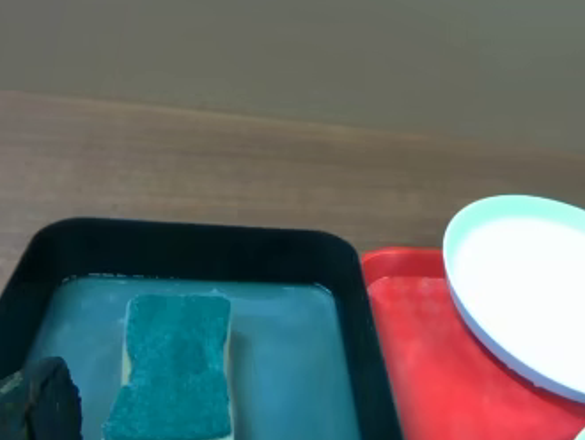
(1) For the red tray at x=490, y=428 to come late in a sideways sweep across the picture, which side should the sweep start on, left or right?
Solution: left
(2) On which side of the sponge, right or left as the camera sees it, should a brace go so it doesn't tip when the gripper pulls it sideways?
Solution: right
(3) Relative to the sponge, does the gripper go away from or toward it when sliding slightly right in the camera's view?
Solution: away from
(4) When adding a border on one side to centre the black tray at x=84, y=247, which side gets the border, right or left?
Solution: left
